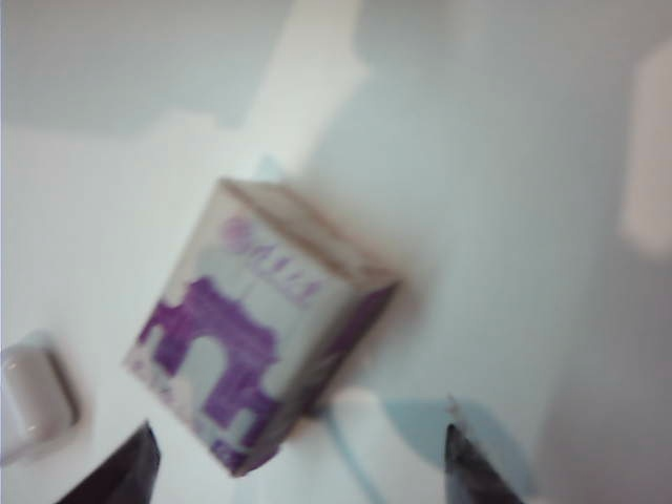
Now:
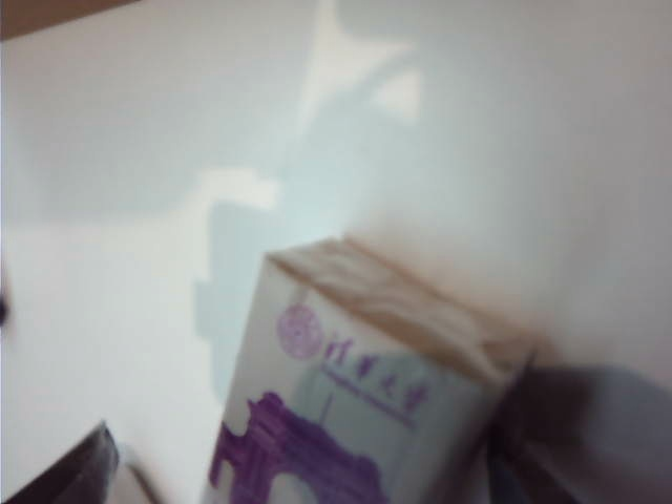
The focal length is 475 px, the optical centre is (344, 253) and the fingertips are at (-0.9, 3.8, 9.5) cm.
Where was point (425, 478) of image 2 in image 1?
[306, 344]
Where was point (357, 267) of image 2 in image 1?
[287, 203]
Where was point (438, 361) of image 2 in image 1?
[329, 266]
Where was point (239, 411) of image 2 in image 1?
[177, 288]
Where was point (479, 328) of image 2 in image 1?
[363, 258]
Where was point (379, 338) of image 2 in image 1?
[293, 247]
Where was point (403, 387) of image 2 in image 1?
[303, 282]
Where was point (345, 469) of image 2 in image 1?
[253, 336]
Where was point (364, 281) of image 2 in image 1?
[291, 213]
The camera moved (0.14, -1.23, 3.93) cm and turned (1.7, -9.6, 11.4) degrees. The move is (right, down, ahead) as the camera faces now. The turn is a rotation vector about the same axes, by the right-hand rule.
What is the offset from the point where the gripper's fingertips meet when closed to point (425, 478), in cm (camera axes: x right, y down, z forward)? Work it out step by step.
In image 1: (306, 344)
Lens distortion: small
With the camera's turn undone = (306, 344) rotated by (-1.7, 9.6, -11.4) degrees = (406, 357)
Disparity in y = 357 − 478 = -121 px
Pixels from centre = 357 − 253 = 104 px
Depth = (focal length × move down − pixels from centre × move ahead) / disparity = (475 × (-1.23) − 104 × 3.93) / (-121) = (-584.25 − 408.72) / (-121) = -992.97 / (-121) = 8.2 cm
Right of the camera = (x − centre x) × depth / focal length = (425 − 344) × 8.2 / 475 = 1.4 cm
Down from the camera = (y − centre y) × depth / focal length = (478 − 253) × 8.2 / 475 = 3.9 cm
Offset = (right, down, depth) − fingertips = (1.4, 3.9, 8.2) − (-0.9, 3.8, 9.5) = (2.3, 0.1, -1.3) cm
Would the fingertips close on that exact spot? maybe
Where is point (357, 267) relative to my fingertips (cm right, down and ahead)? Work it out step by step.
In image 1: (287, 203)
Lens distortion: small
With the camera's turn undone = (287, 203) rotated by (-1.7, 9.6, -11.4) degrees = (359, 222)
Disparity in y = 222 − 267 = -45 px
Pixels from centre = 222 − 253 = -31 px
Depth = (focal length × move down − pixels from centre × move ahead) / disparity = (475 × (-1.23) − (-31) × 3.93) / (-45) = (-584.25 − (-121.83)) / (-45) = -462.42 / (-45) = 10.3 cm
Right of the camera = (x − centre x) × depth / focal length = (357 − 344) × 10.3 / 475 = 0.3 cm
Down from the camera = (y − centre y) × depth / focal length = (267 − 253) × 10.3 / 475 = 0.3 cm
Offset = (right, down, depth) − fingertips = (0.3, 0.3, 10.3) − (-0.9, 3.8, 9.5) = (1.2, -3.5, 0.8) cm
Would the fingertips close on that exact spot? no
